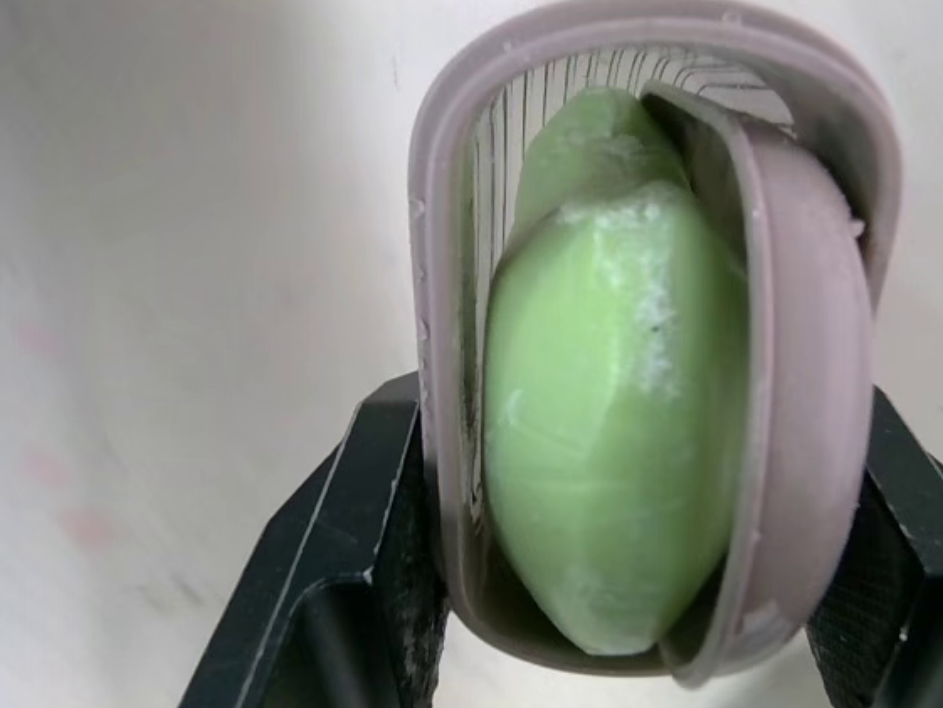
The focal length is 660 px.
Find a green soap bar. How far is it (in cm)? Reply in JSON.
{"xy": [612, 422], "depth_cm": 5.5}
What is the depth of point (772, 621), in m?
0.060
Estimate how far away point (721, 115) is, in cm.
6.2
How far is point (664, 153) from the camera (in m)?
0.068
